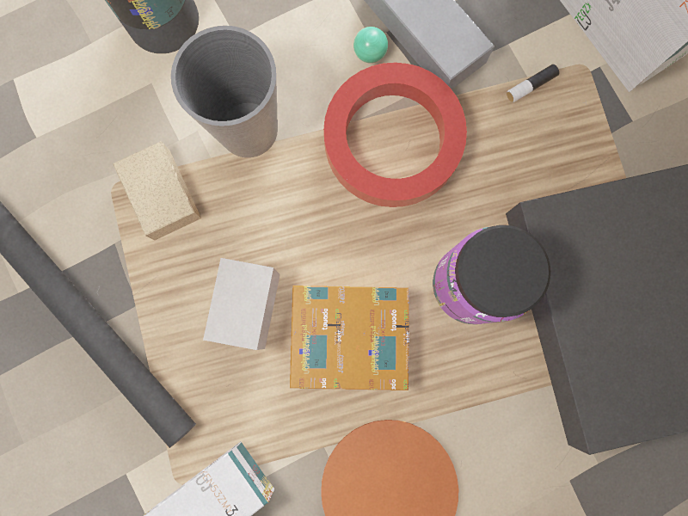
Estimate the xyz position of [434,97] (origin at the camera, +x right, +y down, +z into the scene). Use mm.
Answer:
(70, -124, 469)

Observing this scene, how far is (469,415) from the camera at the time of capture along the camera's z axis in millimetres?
461

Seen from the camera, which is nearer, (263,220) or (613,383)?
(613,383)

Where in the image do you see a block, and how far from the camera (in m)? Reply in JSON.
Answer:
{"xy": [242, 304], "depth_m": 0.427}

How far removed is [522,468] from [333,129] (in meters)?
0.293

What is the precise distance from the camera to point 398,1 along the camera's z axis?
473 millimetres

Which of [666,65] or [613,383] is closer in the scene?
[613,383]

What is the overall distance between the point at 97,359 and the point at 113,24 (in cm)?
27.5

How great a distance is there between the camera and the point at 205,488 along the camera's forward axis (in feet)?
1.365

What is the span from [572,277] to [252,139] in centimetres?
24.8

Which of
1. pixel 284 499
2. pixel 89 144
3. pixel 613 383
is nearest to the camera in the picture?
pixel 613 383

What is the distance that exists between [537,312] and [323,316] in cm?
16.1

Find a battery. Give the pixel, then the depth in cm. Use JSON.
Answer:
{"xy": [532, 82], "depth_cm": 48.5}

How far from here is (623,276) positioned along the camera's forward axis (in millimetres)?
433

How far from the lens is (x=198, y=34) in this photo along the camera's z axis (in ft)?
1.291

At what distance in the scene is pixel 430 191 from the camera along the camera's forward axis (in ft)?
1.507

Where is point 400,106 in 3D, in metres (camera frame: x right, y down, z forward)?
(0.046, -0.123, 0.494)

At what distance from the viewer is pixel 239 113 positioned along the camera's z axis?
0.488 m

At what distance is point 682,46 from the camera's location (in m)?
0.422
